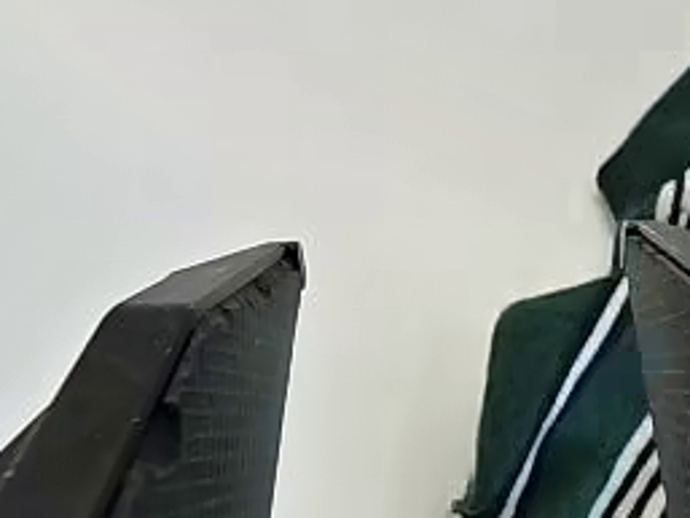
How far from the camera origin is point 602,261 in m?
0.18

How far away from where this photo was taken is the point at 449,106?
216mm

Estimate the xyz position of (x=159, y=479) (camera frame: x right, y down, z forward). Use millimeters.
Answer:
(-14, 17, 65)

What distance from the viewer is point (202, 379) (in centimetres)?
7.2

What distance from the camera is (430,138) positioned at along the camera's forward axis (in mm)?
211

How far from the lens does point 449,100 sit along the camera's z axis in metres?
0.22

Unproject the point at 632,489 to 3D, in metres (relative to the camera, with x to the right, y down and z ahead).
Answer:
(0.050, 0.040, 0.140)

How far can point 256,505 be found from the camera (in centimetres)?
8.7

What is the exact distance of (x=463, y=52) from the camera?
0.23 m

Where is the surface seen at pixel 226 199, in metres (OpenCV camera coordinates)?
(-0.029, -0.015, 0.207)

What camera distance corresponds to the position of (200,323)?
7.3cm

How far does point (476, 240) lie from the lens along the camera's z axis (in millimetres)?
189
